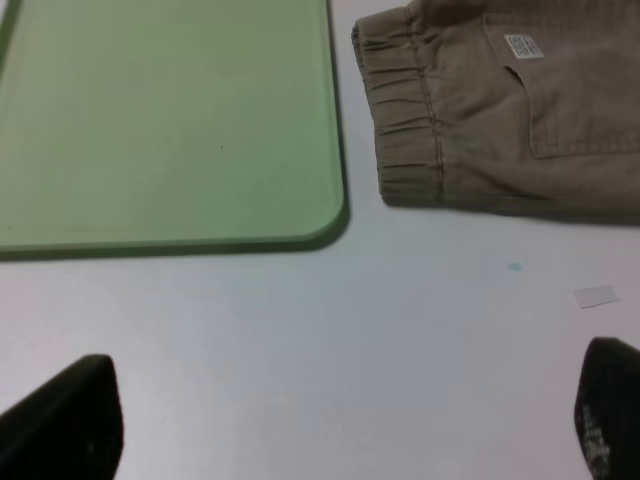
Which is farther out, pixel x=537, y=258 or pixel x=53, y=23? Pixel x=53, y=23
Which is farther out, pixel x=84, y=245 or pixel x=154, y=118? Pixel x=154, y=118
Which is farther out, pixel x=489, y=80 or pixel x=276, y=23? Pixel x=276, y=23
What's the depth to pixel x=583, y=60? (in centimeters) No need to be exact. 47 cm
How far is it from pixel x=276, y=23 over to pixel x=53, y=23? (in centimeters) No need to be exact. 19 cm
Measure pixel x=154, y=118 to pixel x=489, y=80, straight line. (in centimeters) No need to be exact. 25 cm
